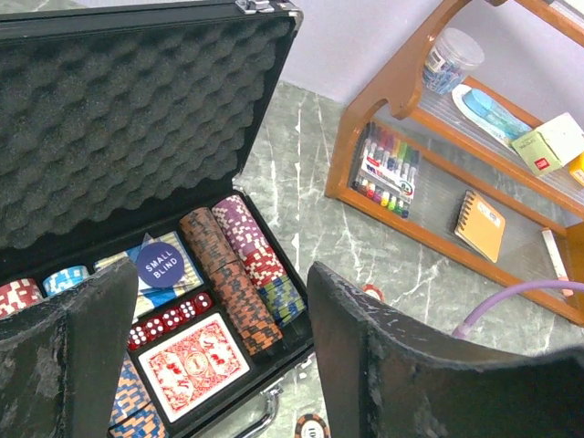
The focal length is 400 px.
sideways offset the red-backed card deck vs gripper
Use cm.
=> left by 3.8 centimeters
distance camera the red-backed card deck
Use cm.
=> about 37.3 centimeters
